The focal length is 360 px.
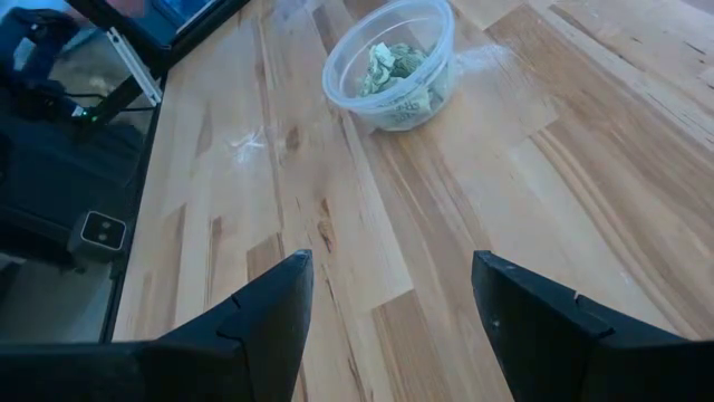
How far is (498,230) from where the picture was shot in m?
0.209

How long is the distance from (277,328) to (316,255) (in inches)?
7.87

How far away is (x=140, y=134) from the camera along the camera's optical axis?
614 mm

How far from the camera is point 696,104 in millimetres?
185

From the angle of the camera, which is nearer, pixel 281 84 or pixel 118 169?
pixel 281 84

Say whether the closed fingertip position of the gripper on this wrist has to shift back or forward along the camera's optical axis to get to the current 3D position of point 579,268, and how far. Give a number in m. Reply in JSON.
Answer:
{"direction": "forward", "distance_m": 0.069}

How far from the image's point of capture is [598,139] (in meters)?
0.203

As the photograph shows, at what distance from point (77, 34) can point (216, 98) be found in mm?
300

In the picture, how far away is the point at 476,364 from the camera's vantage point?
0.181 m

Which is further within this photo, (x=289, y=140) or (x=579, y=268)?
(x=289, y=140)

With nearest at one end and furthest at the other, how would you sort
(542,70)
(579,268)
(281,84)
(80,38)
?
(579,268), (542,70), (281,84), (80,38)

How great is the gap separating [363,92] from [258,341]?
25.6 cm

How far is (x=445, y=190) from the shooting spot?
0.241 m

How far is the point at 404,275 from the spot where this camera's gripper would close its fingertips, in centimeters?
12.2

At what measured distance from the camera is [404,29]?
0.285 metres

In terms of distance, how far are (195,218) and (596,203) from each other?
363 mm

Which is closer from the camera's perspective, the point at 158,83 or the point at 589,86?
the point at 589,86

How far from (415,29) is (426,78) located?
0.068 m

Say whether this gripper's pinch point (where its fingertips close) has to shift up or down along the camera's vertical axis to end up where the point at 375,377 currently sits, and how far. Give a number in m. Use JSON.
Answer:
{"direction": "down", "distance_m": 0.081}

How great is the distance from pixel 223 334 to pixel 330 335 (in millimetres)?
184

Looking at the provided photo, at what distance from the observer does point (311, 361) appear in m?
0.232

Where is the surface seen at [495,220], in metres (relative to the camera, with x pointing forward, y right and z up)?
(0.213, 0.080, -0.011)

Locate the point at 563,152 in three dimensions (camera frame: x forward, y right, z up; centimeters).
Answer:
(21.0, 11.9, 2.9)

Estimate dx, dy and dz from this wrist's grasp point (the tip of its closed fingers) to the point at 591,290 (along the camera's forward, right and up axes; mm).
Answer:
(62, 100, -23)

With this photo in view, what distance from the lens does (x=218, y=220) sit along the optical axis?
36.7cm

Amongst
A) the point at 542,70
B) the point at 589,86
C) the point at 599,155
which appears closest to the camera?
the point at 599,155

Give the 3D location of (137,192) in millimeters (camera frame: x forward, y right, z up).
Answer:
(503, -311, 14)
